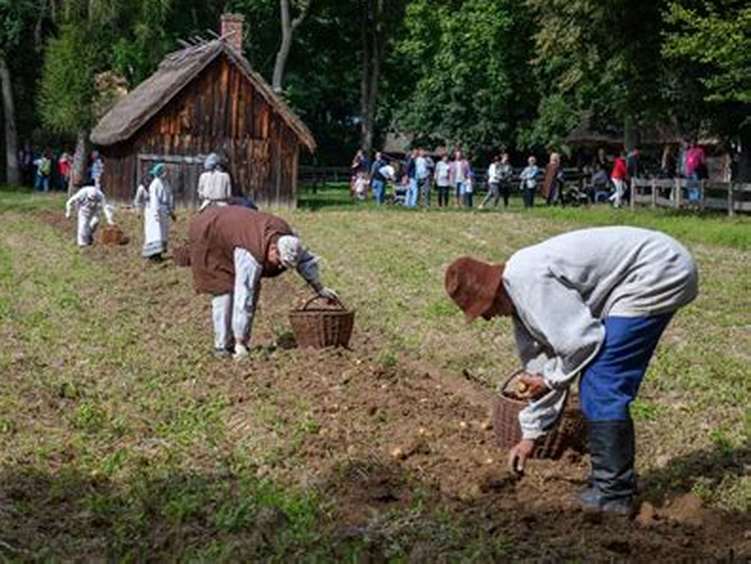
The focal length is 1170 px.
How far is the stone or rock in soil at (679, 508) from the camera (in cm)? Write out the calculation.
Opposite edges: (660, 511), (703, 511)
True span ≈ 23.4 cm
Span in pixels = 703 - 660 = 43 px
Depth = focal length * true span / span in pixels = 1170 * 23.4 / 43 = 636.7 cm
